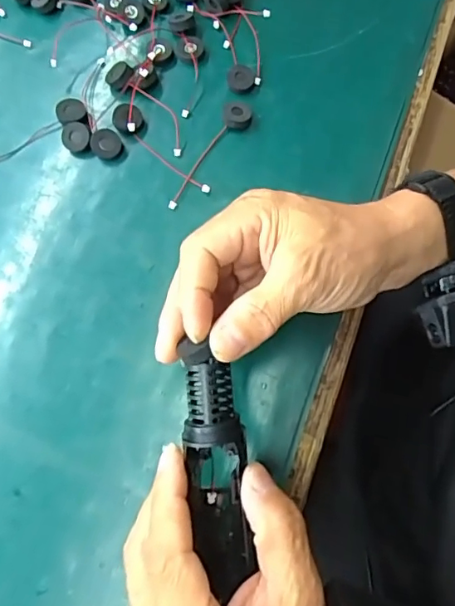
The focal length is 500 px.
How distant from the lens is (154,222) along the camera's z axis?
346mm

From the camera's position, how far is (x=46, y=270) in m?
0.34

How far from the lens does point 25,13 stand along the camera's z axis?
376 mm

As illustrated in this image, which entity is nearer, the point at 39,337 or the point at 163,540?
the point at 163,540

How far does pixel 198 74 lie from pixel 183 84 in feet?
0.04

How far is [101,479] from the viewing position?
323mm

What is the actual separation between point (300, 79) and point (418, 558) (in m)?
0.38

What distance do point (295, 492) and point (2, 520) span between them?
169mm

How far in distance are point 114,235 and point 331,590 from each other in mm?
249

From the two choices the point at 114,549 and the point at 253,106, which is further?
the point at 253,106

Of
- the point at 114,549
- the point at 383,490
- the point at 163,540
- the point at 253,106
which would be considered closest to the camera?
the point at 163,540

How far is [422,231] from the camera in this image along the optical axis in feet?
0.87

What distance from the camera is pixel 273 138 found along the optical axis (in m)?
0.35

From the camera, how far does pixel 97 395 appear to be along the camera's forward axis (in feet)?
1.08

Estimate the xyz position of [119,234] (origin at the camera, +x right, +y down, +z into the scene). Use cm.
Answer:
(-7.4, -4.9, 34.5)

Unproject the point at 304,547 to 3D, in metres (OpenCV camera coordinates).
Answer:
(0.037, 0.111, 0.254)

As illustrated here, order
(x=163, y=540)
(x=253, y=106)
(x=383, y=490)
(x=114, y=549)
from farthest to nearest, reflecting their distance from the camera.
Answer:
1. (x=383, y=490)
2. (x=253, y=106)
3. (x=114, y=549)
4. (x=163, y=540)

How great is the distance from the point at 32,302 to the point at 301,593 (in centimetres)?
22.6

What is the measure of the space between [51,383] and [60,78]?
0.727 ft

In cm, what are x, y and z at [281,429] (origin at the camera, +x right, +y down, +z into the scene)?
(3.4, 7.5, 32.2)

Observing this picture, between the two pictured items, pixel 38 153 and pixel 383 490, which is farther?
pixel 383 490

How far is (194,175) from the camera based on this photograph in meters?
0.35

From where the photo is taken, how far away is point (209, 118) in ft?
1.17
